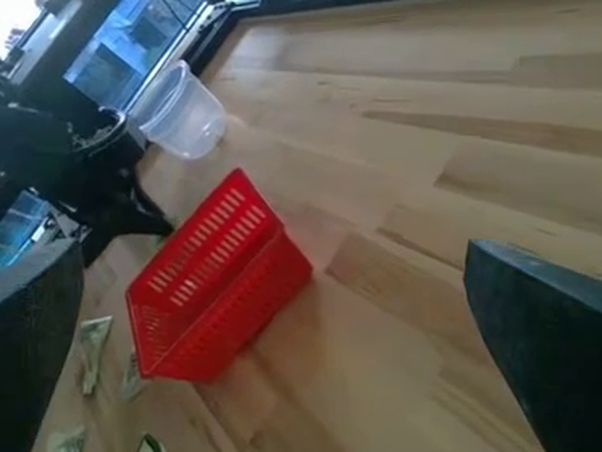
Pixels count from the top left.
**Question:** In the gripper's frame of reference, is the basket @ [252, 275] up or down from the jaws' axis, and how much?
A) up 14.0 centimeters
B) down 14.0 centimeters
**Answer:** B) down 14.0 centimeters

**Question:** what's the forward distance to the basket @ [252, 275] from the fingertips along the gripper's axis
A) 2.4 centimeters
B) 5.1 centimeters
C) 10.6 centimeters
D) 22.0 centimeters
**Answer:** D) 22.0 centimeters

